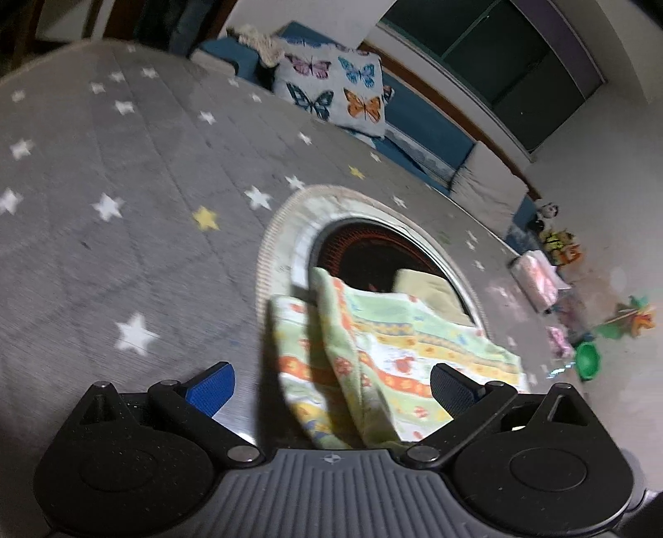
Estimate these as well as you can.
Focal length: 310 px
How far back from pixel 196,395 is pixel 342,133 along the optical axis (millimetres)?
367 millimetres
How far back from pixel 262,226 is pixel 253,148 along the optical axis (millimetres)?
57 millimetres
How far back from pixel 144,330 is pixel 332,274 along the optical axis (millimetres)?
116 millimetres
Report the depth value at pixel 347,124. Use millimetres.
1271 millimetres
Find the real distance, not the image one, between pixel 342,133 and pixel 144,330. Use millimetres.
448 millimetres
